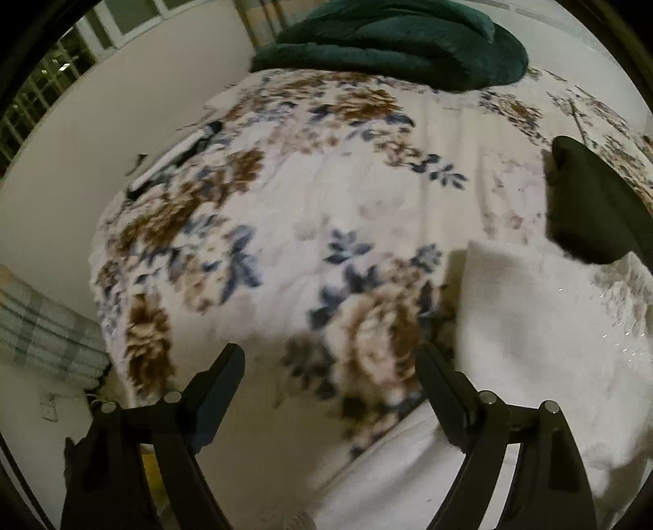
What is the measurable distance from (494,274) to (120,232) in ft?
2.138

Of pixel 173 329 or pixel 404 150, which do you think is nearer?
pixel 173 329

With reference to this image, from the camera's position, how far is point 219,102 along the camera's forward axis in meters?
0.573

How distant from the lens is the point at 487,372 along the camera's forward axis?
17.5 cm

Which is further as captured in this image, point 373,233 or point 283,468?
point 373,233

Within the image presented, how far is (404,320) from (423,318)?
0.018 meters

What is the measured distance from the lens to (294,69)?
1.939 feet

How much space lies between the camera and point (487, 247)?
0.734 ft

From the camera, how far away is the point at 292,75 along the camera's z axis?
0.562m

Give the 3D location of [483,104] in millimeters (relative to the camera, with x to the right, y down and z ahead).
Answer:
(336, -373, 364)

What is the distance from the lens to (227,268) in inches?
11.27

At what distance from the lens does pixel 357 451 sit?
0.577 ft

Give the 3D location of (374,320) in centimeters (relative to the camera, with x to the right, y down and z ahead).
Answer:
(4.3, 4.1, 22.6)

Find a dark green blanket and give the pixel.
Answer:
[400,41]

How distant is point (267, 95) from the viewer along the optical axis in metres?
0.513

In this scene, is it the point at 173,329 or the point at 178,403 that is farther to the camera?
the point at 173,329

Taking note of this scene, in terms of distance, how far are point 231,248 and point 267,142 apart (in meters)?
0.224

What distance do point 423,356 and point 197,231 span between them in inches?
13.38
